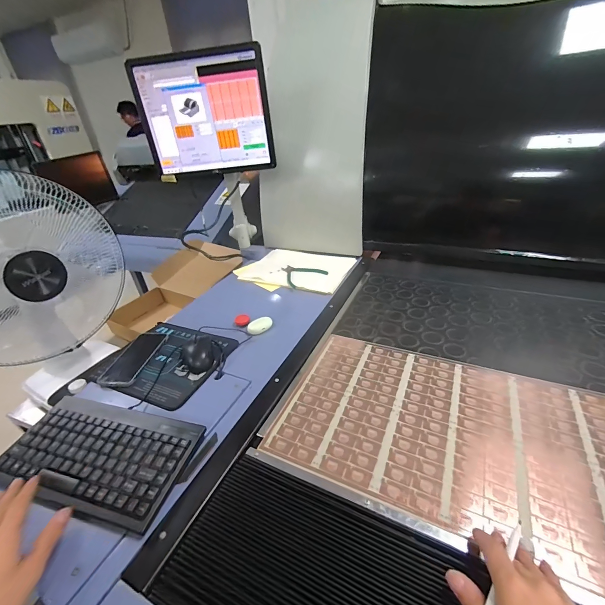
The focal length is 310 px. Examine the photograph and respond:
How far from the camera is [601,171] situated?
121.3 cm

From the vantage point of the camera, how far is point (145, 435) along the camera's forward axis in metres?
0.478

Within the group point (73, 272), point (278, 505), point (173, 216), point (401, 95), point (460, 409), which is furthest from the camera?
point (173, 216)

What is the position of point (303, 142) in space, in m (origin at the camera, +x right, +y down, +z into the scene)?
(0.002, -0.515, 1.008)

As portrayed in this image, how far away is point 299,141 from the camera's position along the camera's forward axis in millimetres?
1008

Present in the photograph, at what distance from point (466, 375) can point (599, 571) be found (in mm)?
280

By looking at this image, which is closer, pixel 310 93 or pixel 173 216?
pixel 310 93

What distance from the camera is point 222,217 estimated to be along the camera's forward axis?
65.75 inches

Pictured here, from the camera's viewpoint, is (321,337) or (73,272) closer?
(321,337)

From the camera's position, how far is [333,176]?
100.7 cm

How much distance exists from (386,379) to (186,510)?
0.371m

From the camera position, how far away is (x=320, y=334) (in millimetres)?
707

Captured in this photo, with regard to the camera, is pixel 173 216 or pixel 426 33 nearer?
pixel 426 33

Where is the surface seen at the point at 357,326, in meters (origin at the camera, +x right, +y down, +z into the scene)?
(0.126, 0.055, 0.720)

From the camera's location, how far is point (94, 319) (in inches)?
38.40

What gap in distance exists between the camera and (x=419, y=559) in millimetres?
342

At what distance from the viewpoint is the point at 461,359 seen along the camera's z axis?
1.973 ft

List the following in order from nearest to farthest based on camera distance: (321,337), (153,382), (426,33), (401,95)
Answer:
(153,382)
(321,337)
(426,33)
(401,95)

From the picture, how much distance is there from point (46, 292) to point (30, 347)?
0.583ft

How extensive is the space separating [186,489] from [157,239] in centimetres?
163.9

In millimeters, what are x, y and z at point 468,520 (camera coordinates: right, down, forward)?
(195, 255, 366)

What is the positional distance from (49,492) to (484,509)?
56.1 centimetres

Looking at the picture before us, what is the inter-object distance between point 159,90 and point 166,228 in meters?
1.039
